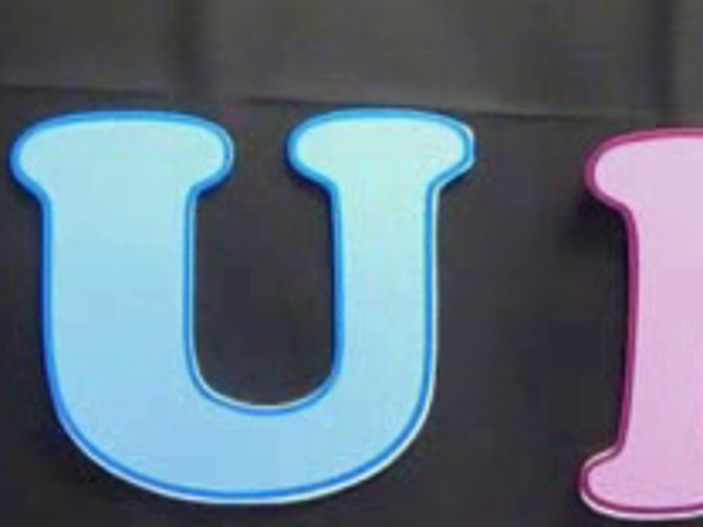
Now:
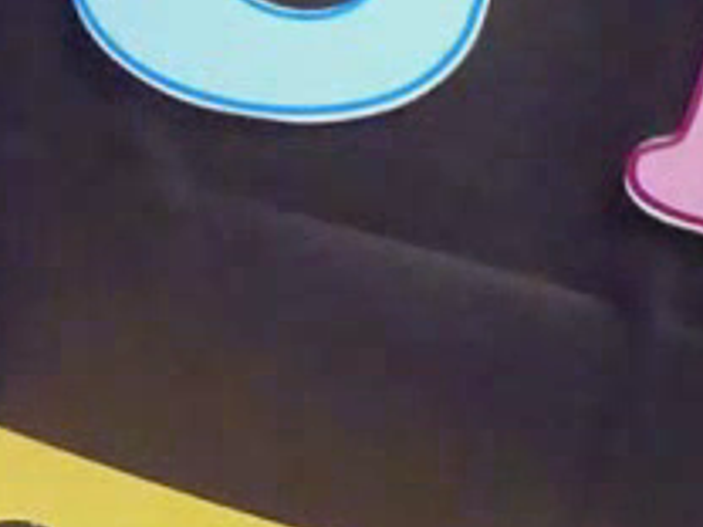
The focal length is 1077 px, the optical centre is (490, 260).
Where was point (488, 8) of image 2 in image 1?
[436, 377]
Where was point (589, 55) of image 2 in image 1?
[524, 392]
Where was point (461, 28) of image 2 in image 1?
[417, 399]
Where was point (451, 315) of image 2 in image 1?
out of view
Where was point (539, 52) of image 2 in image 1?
[483, 401]
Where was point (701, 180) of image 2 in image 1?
[643, 478]
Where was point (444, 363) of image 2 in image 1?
out of view
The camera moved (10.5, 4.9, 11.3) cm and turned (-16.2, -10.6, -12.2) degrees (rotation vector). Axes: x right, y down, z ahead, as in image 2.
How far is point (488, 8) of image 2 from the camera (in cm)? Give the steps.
Match in image 1: (436, 377)
Lens distortion: too large to triangulate
Depth ≈ 63.2 cm
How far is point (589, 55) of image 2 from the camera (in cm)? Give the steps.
Match in image 1: (524, 392)
Lens distortion: too large to triangulate
Depth ≈ 62.8 cm
